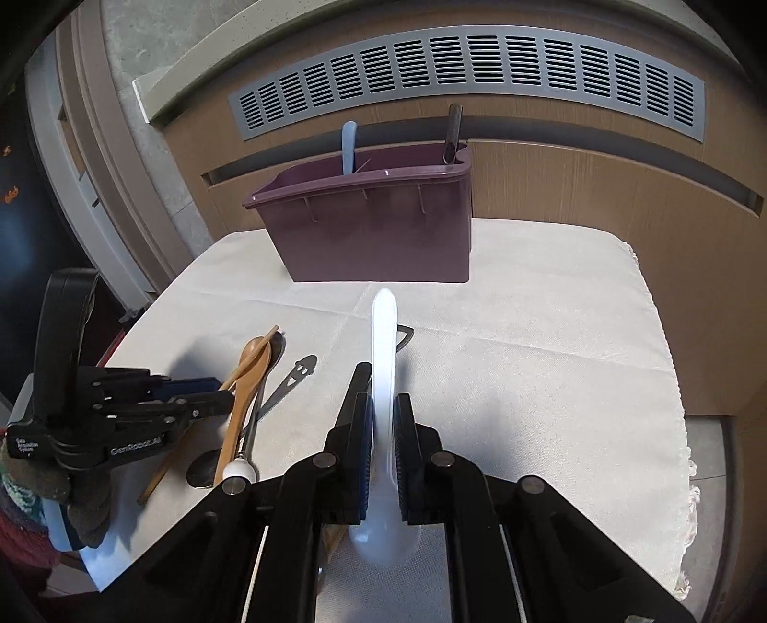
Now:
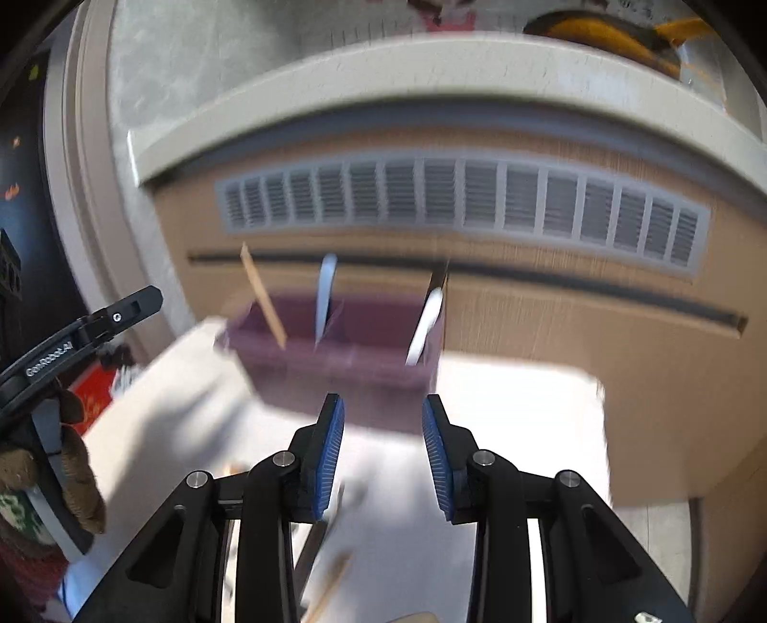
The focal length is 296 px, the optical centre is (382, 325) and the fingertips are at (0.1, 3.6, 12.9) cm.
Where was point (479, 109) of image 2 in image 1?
out of view
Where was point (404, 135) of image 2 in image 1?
[409, 18]
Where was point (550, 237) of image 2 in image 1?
[557, 90]
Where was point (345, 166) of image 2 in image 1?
[356, 52]
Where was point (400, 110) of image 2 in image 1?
[401, 2]
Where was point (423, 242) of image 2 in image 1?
[439, 105]
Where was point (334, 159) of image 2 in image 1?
[345, 49]
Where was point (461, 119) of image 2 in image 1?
[458, 2]
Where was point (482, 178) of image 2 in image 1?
[486, 45]
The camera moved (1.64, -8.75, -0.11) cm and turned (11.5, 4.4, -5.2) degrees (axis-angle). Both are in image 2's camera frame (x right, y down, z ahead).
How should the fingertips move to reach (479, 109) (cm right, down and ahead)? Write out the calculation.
In image 1: out of view, so can't triangulate
Estimated depth ≈ 19.6 cm
Right of the camera ≈ 8.4 cm
Down from the camera ≈ -18.7 cm
Offset = (right, down, depth) - fingertips = (8.4, -18.7, 19.6) - (0.1, 3.6, 12.9) = (8.3, -22.3, 6.7) cm
Between the fingers? no
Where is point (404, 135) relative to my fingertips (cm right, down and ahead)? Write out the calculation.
In image 1: (409, 18)
Lens distortion: too large to triangulate
Estimated depth ≈ 23.2 cm
Right of the camera ≈ 2.1 cm
Down from the camera ≈ -17.6 cm
Offset = (right, down, depth) - fingertips = (2.1, -17.6, 23.2) - (0.1, 3.6, 12.9) = (2.0, -21.2, 10.3) cm
Between the fingers? no
